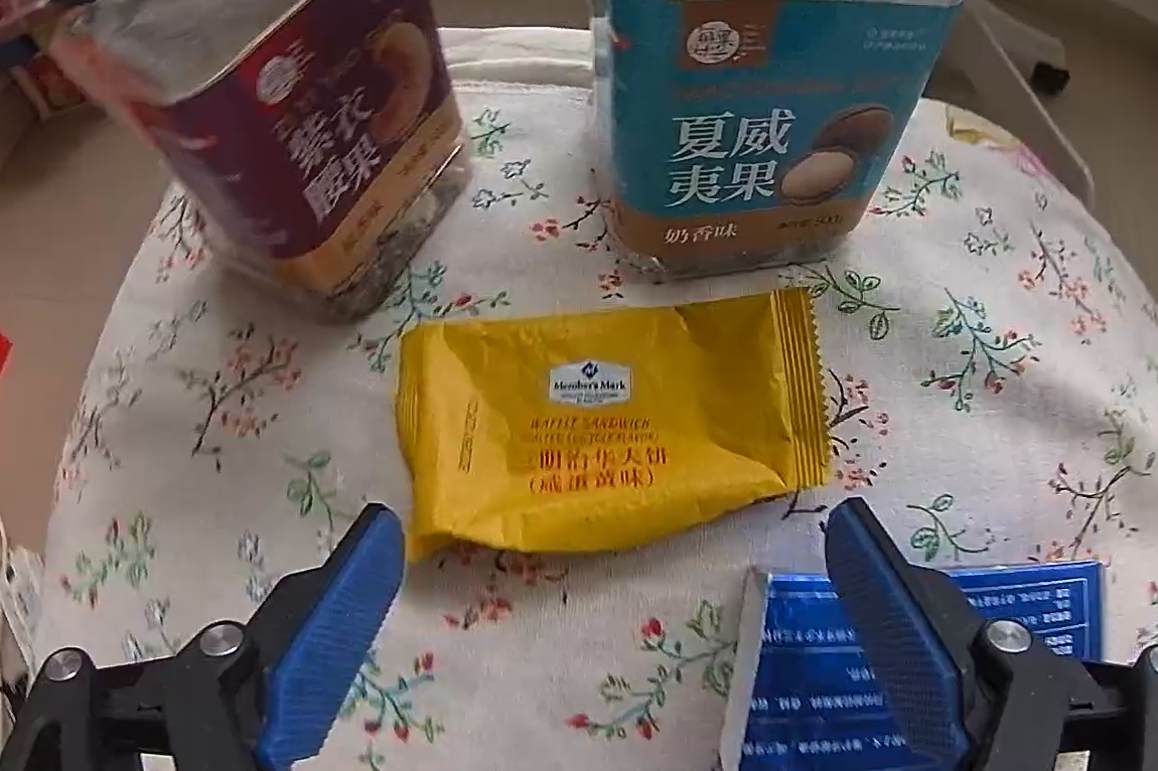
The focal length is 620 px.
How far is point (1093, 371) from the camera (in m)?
0.197
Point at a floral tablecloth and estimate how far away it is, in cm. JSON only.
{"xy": [528, 741], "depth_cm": 14.8}
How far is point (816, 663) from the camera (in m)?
0.125
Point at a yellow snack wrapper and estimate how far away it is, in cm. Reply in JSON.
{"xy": [608, 424], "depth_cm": 17.5}
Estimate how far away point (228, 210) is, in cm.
15.1
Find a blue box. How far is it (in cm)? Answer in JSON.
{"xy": [830, 680], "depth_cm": 12.3}
